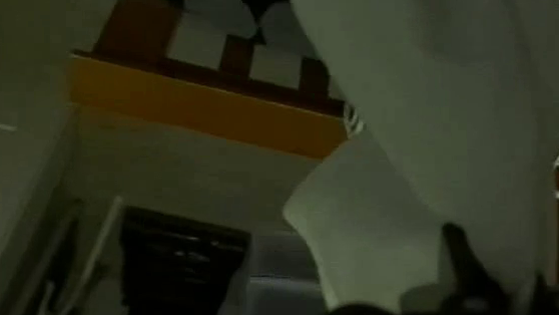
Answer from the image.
1. Camera-to-pillowcase located at 459,35 range? Roughly is fine.
6 inches.
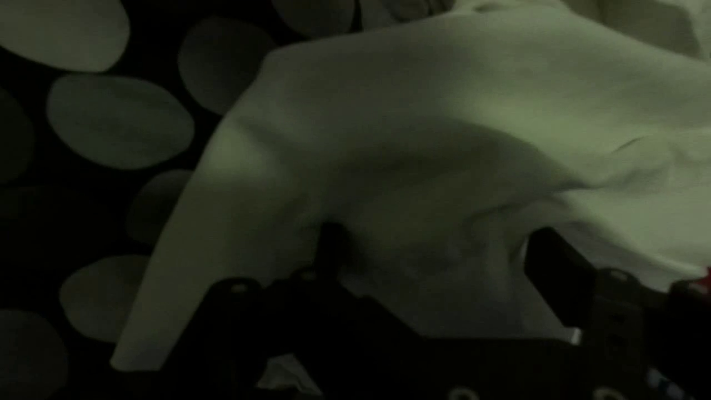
2. Camera-to-crumpled white cloth located at 422,94 range? Roughly is fine.
5 inches.
